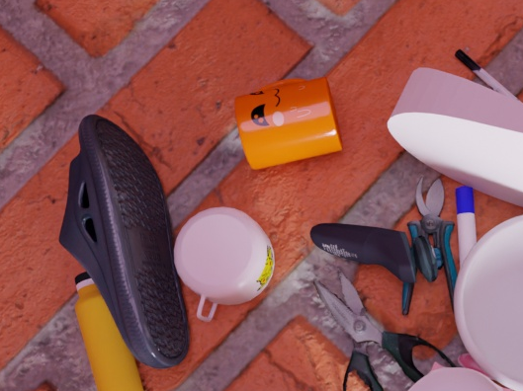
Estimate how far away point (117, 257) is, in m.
0.883
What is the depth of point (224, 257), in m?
0.884
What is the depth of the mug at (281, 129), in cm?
95.2
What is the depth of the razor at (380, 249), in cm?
91.2
